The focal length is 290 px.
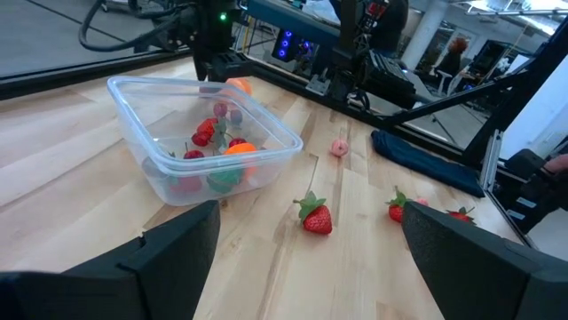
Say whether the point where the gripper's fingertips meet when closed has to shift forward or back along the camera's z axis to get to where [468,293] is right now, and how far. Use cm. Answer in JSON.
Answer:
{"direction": "back", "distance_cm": 3.5}

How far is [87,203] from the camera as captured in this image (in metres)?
0.278

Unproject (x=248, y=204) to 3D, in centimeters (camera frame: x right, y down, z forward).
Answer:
(-4.7, 4.9, 35.5)

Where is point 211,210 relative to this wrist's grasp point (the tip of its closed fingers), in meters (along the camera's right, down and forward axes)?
(-0.035, -0.004, -0.013)

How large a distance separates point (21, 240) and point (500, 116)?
902 millimetres

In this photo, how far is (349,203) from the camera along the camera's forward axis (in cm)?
43.4

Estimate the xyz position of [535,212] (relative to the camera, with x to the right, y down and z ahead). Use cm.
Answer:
(71.0, 14.0, 80.9)

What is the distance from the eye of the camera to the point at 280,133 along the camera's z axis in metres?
0.385

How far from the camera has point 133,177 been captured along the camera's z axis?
327 millimetres

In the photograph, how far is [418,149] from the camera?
2.400ft

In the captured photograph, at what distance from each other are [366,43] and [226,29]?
1.200ft

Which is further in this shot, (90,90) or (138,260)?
(90,90)

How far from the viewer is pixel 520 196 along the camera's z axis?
0.796 m

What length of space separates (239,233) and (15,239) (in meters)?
0.185

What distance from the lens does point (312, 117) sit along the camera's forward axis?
69.8 centimetres

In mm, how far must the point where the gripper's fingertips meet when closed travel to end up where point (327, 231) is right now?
249

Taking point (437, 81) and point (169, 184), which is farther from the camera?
point (437, 81)

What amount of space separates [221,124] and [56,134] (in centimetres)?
20.1

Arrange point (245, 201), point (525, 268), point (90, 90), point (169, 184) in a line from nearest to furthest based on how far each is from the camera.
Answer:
1. point (525, 268)
2. point (169, 184)
3. point (245, 201)
4. point (90, 90)

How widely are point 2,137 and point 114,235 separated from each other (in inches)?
7.38

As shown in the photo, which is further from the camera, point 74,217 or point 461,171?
point 461,171

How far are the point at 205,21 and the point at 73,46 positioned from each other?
3028 millimetres

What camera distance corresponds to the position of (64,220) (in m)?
0.255

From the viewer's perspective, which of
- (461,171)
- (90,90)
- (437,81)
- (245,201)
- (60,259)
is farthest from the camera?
(437,81)

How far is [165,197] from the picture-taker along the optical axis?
0.299 metres

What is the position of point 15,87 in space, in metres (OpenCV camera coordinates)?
(-0.372, -0.105, 0.391)

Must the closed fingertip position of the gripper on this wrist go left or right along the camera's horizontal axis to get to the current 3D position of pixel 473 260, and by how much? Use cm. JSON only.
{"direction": "right", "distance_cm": 3.7}
